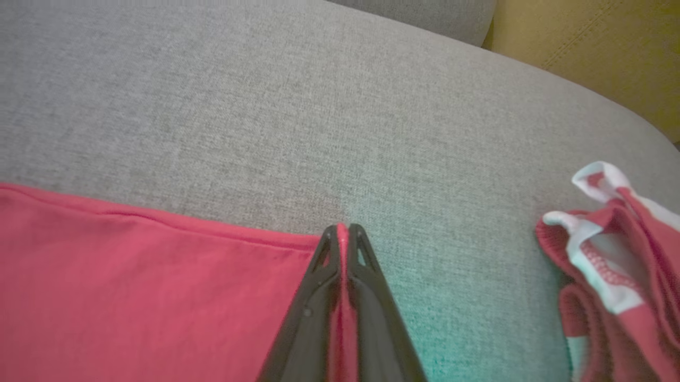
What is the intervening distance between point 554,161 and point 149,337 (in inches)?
8.33

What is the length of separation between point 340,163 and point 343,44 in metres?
0.085

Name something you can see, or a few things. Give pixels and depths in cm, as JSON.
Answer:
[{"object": "crumpled red-and-white cloth", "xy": [615, 249], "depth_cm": 9.1}]

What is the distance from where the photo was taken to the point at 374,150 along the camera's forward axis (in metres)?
0.125

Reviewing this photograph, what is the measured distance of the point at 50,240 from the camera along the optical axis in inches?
3.34

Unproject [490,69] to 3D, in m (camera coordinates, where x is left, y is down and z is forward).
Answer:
(-0.106, -0.101, 0.181)

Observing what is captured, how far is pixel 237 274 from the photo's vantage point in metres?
0.094

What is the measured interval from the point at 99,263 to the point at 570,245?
17.1 centimetres

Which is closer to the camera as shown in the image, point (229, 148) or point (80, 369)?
point (80, 369)

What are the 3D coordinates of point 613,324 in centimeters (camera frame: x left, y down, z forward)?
(-9.3, 3.8, 8.4)

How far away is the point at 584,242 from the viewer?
0.096 metres

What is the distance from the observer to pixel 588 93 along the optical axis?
0.694 feet

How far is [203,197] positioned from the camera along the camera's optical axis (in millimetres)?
101

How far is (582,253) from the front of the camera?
3.75 inches

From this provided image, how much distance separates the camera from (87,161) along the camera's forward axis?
9.7cm

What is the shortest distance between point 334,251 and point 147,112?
0.327ft

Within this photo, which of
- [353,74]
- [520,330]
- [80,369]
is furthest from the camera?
[353,74]

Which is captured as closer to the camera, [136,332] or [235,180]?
[136,332]
